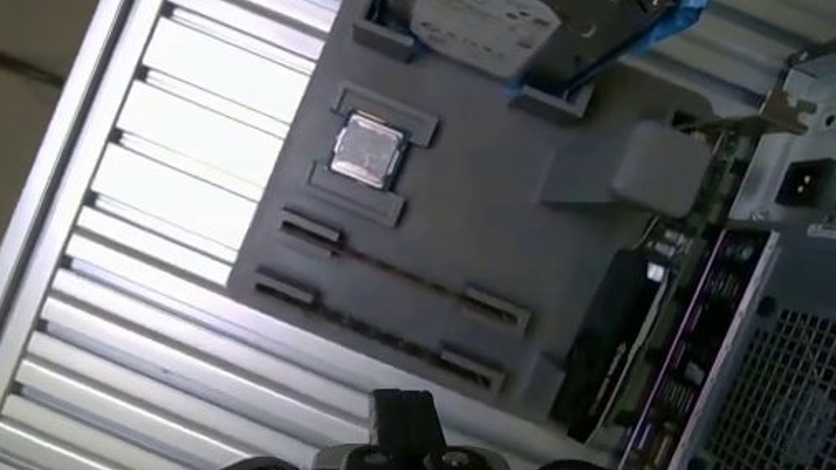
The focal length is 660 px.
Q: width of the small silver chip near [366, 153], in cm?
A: roughly 3.5 centimetres
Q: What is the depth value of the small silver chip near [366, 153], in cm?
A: roughly 35.5 centimetres
